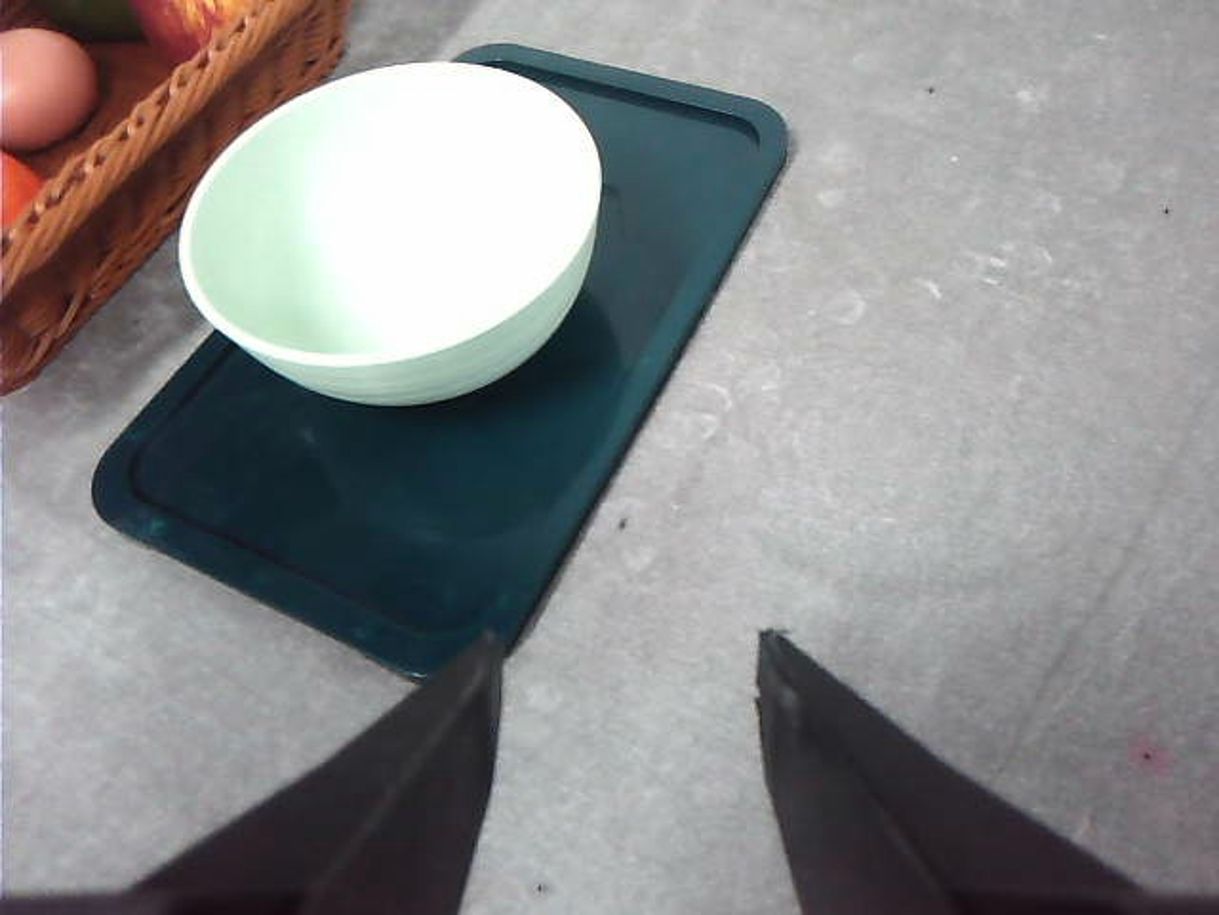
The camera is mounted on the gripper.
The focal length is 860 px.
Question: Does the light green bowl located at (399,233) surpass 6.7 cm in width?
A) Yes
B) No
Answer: A) Yes

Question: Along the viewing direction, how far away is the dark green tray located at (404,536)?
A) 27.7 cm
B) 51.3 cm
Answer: A) 27.7 cm

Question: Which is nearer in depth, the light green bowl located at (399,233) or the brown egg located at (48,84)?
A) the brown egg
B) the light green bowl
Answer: B) the light green bowl

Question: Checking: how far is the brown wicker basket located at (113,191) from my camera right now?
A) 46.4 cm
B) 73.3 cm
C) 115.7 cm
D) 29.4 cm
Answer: D) 29.4 cm

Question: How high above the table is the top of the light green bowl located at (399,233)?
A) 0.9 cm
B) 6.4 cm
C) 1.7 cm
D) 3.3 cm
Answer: B) 6.4 cm

